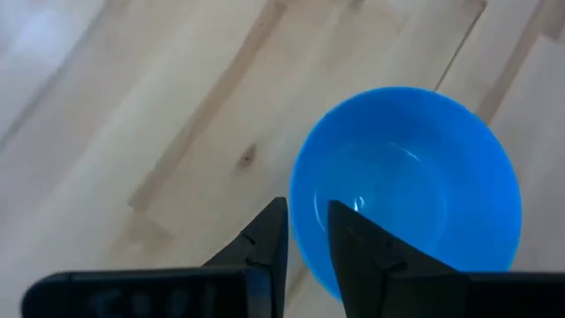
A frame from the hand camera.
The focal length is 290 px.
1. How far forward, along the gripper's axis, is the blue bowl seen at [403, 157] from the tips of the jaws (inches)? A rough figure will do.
3
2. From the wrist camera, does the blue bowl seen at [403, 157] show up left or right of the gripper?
right
